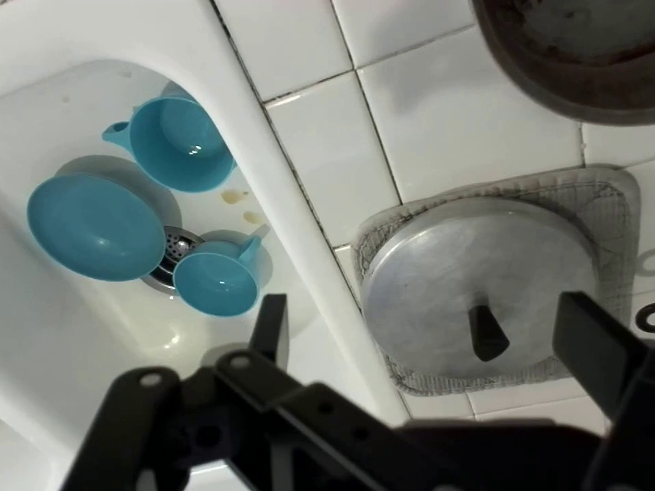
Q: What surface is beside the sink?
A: A white tiled countertop
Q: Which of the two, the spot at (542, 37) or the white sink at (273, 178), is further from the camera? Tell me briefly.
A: The white sink at (273, 178) sits farther back.
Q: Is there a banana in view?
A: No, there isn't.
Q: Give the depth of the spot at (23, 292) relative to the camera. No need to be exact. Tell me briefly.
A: I'd estimate 56 centimetres.
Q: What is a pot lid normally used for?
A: It covers a pot to keep in heat and steam while cooking.
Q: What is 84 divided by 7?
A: 12
